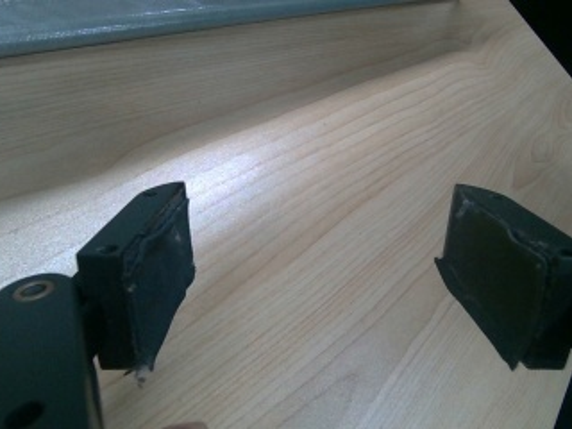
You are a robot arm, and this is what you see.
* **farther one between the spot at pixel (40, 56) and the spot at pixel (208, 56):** The spot at pixel (208, 56).
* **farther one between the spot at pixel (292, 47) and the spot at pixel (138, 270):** The spot at pixel (292, 47).
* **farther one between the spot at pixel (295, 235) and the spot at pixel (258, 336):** The spot at pixel (295, 235).
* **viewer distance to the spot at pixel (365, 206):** 8.1 inches.
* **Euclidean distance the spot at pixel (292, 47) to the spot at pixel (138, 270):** 7.7 inches.
